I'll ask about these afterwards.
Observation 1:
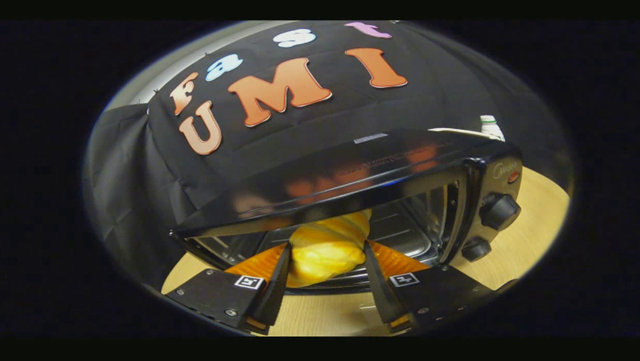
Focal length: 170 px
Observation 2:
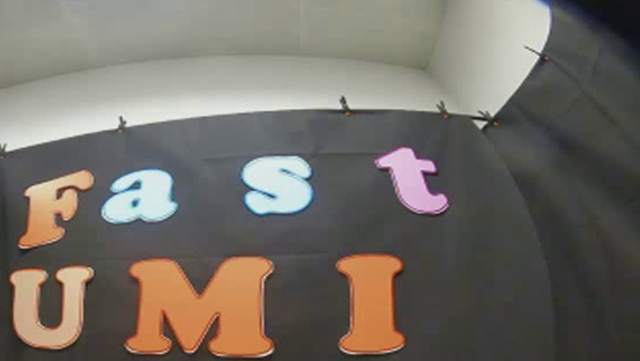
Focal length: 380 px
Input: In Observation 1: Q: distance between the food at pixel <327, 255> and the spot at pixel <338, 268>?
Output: 0.016 meters
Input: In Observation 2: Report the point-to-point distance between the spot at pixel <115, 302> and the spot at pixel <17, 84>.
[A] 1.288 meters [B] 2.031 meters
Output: [B]
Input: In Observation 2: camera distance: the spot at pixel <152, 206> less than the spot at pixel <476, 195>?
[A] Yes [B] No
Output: [A]
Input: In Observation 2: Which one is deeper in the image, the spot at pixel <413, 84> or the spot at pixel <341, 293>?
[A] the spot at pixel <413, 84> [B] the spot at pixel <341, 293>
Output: [A]
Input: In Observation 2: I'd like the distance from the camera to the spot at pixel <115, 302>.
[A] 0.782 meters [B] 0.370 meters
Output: [A]
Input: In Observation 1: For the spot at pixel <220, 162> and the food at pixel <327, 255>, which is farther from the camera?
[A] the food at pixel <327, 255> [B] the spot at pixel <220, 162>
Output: [B]
